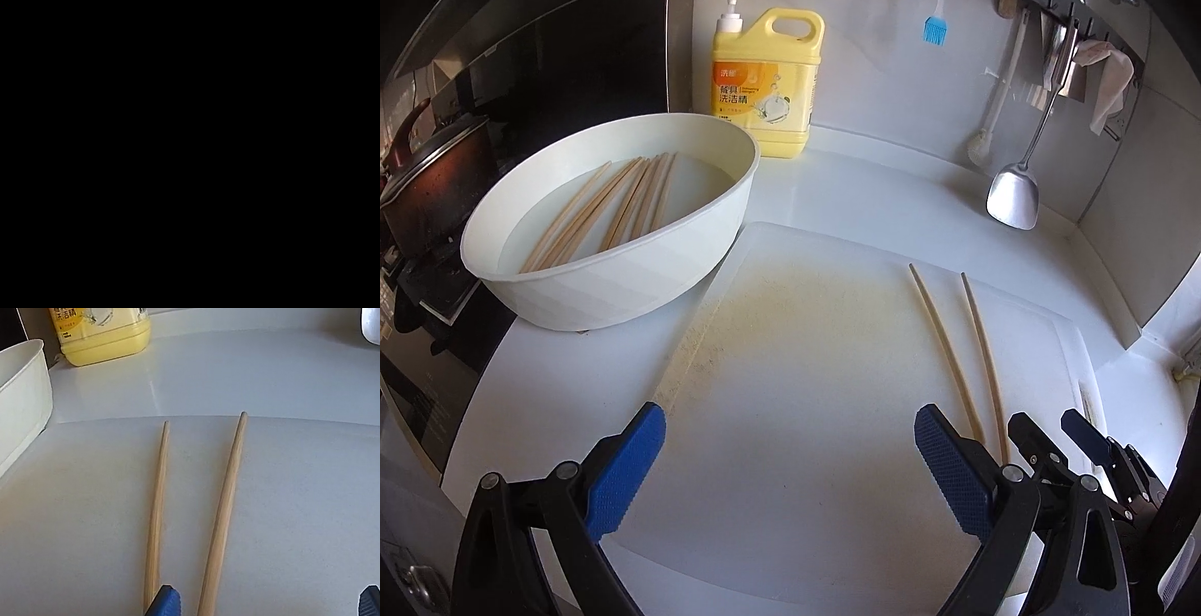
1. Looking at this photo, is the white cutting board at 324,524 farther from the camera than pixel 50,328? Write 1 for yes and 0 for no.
0
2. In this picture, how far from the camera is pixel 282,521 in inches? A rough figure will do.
6 in
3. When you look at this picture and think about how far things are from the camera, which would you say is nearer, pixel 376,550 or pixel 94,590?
Pixel 376,550
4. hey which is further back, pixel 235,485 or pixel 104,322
Pixel 104,322
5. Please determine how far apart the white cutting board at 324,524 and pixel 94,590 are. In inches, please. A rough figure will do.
5 in
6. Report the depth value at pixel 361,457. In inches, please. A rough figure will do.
7 in
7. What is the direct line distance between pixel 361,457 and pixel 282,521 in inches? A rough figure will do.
3 in
